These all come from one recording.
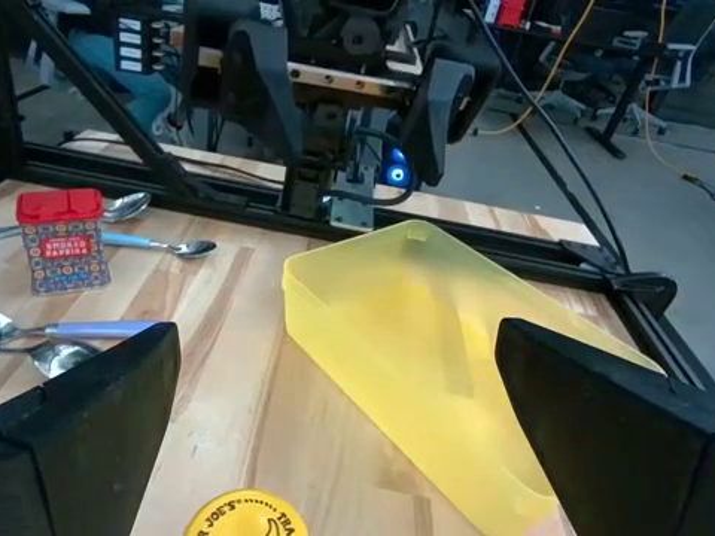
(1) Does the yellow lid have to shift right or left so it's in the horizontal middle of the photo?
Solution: right
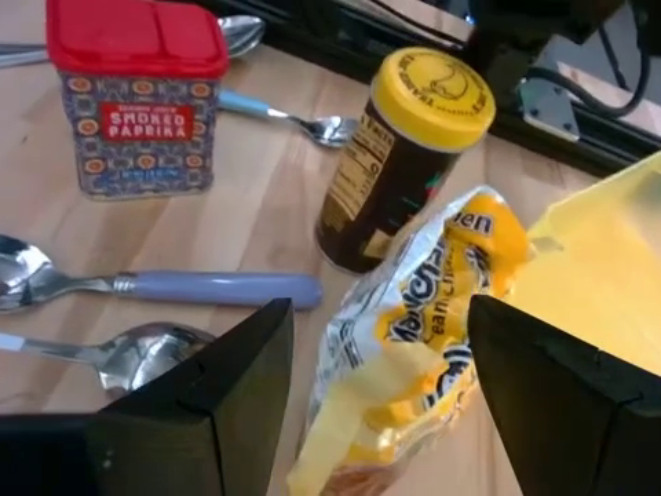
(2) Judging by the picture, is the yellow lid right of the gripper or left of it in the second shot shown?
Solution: right
